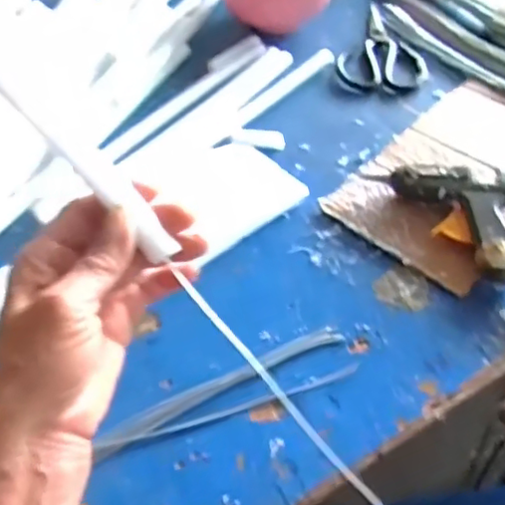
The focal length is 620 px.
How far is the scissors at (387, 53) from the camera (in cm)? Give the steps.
Edges: (368, 8), (428, 76)
Actual size across the line of sight ≈ 10.8 cm
Size in the image = √((428 − 368)² + (76 − 8)²) = 91 px
Depth = focal length × actual size ÷ size in the image = 620 × 10.8 ÷ 91 = 73.6 cm
